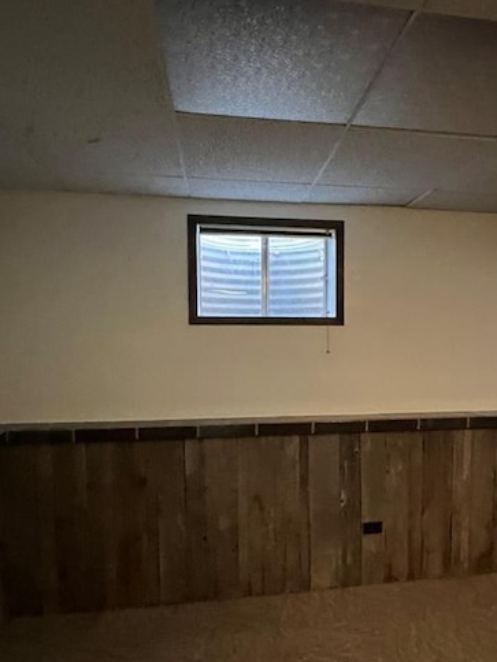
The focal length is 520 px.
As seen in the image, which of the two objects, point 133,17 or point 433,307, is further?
point 433,307

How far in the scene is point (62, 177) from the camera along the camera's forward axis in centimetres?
281

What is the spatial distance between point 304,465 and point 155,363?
1.05 meters

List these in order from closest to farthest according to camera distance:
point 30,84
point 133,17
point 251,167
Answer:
point 133,17
point 30,84
point 251,167

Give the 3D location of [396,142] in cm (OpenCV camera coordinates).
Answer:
(63, -78, 223)

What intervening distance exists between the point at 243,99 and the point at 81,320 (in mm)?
1661

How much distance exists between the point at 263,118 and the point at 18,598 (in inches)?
105

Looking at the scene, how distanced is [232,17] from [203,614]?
2.67 meters

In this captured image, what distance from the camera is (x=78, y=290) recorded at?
3068 mm

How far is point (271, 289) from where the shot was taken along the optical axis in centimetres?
323

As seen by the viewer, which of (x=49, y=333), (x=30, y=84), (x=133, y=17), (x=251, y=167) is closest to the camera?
(x=133, y=17)

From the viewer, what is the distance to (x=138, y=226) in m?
3.11

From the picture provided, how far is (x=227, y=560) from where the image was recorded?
9.53 feet

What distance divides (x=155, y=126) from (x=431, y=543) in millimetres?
2715

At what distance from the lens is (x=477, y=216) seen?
10.9 ft

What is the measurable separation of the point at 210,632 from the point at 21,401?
161cm

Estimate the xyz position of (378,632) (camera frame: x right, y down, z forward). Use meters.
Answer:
(0.65, 1.52, 2.45)

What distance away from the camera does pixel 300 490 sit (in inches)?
117

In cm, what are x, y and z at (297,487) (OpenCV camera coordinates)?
(29, 92, 297)

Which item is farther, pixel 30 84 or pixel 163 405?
pixel 163 405

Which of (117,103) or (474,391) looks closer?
(117,103)

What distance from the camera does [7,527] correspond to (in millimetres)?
2793

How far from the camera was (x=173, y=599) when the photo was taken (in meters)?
2.86
